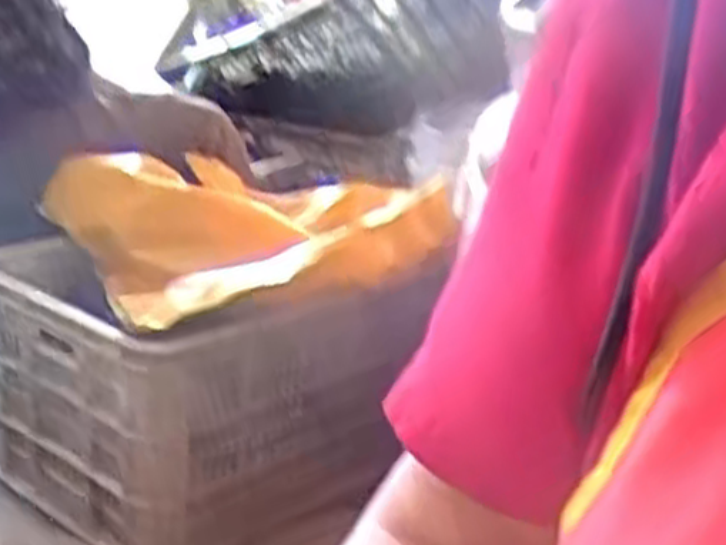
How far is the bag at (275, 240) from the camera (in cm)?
120.6
